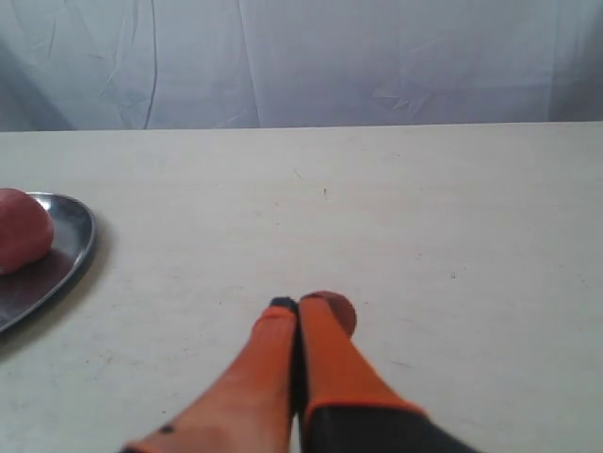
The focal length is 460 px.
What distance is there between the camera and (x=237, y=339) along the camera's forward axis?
364mm

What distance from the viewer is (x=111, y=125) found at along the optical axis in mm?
897

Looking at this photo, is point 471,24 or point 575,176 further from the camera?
point 471,24

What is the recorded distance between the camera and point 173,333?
37.5 cm

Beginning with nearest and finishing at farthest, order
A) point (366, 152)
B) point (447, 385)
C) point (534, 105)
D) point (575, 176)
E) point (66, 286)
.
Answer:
1. point (447, 385)
2. point (66, 286)
3. point (575, 176)
4. point (366, 152)
5. point (534, 105)

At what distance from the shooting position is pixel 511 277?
0.394 meters

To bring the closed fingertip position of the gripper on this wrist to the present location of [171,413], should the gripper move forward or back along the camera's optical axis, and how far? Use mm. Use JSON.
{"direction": "forward", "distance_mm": 194}

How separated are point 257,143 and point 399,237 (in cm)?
29.3

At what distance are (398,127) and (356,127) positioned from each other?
0.059 meters

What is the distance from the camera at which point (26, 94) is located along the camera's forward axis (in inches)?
34.99

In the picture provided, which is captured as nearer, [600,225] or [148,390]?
[148,390]

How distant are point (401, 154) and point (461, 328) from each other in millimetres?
294

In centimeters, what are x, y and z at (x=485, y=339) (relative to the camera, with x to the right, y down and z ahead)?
(13.6, 9.6, 34.3)

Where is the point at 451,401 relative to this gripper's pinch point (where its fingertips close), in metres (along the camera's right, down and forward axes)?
(0.099, 0.093, 0.183)

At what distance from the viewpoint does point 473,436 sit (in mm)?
283

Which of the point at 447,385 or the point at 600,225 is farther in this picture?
the point at 600,225

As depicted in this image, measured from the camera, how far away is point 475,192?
0.507m

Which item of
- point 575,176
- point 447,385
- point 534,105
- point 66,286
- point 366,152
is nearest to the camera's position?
point 447,385

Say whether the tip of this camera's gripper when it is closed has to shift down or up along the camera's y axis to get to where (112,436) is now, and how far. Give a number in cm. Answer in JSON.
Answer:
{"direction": "down", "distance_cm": 11.6}

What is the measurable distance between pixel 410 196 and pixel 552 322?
0.659ft

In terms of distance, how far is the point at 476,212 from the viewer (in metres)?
0.477

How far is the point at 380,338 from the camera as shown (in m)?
0.352

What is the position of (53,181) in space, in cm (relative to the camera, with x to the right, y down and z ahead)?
(-33.2, -3.5, 62.9)

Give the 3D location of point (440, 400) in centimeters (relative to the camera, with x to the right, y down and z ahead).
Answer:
(9.1, 12.5, 30.5)

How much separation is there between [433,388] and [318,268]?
149 millimetres

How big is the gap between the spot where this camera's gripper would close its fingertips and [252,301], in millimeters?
285

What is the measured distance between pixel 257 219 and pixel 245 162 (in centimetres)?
14.3
